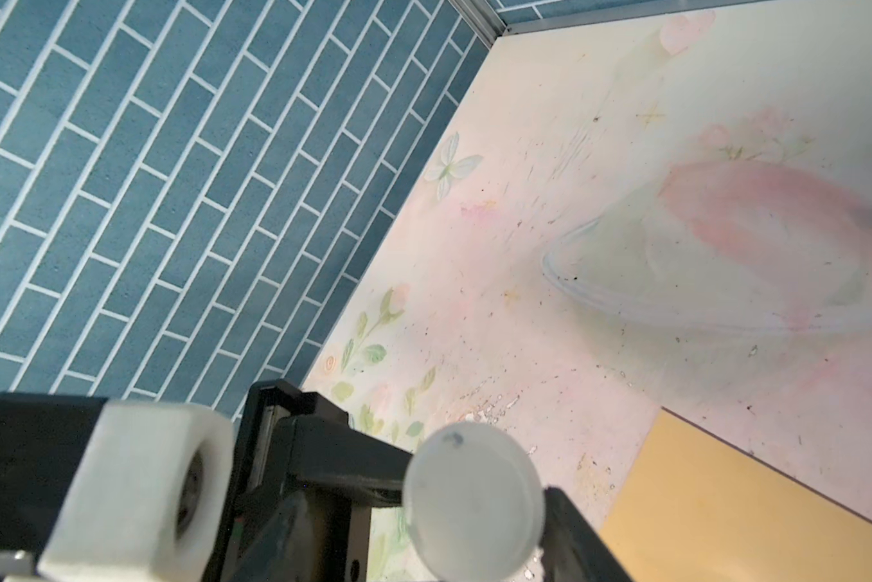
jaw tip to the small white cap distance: 1.7cm.
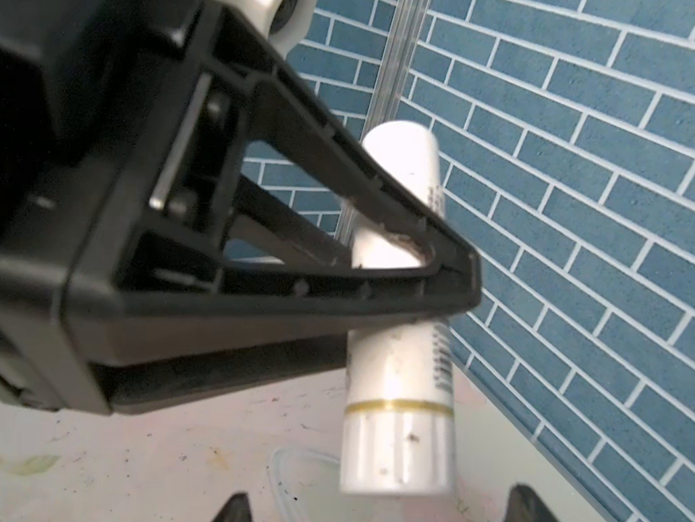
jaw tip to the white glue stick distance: 1.5cm.
